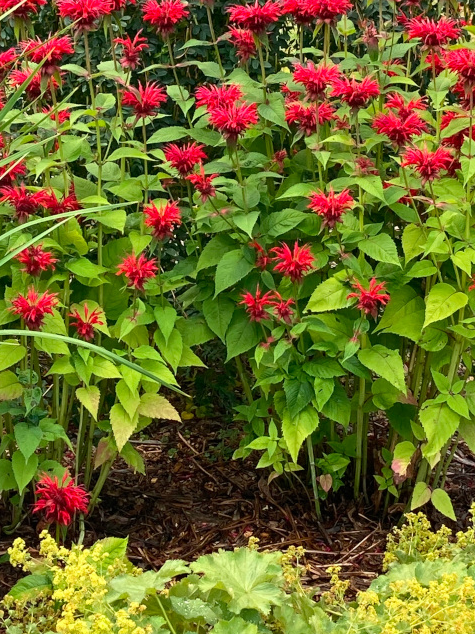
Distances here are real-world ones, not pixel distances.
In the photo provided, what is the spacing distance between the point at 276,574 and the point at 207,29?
6.80 ft

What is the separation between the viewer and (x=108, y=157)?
2.87 metres

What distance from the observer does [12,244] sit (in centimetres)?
275

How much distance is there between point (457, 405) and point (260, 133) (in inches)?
32.8

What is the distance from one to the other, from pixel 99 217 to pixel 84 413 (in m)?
0.56

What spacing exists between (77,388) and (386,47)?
1232 millimetres

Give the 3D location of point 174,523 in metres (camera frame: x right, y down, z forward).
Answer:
(-0.16, 0.54, 3.19)

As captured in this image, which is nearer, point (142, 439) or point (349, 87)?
point (349, 87)

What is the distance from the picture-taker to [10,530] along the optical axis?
3061mm

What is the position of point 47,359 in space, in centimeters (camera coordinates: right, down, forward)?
(-46, 10, 295)

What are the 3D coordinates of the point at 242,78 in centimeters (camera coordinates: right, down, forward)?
(1, -59, 297)

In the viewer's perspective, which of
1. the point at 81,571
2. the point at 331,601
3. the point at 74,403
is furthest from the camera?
the point at 74,403

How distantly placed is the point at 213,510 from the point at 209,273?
67 centimetres

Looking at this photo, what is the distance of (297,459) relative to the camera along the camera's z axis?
308 centimetres

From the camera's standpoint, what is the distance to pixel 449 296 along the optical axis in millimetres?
2790

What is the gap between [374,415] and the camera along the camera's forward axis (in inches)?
142

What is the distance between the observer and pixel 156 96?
279cm

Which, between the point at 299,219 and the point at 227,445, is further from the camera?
the point at 227,445

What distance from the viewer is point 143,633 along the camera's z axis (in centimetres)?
215

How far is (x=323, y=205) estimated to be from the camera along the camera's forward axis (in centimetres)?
267

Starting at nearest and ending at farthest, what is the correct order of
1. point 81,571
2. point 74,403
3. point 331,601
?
point 81,571, point 331,601, point 74,403

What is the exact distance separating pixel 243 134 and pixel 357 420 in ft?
2.67

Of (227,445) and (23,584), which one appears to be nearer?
(23,584)
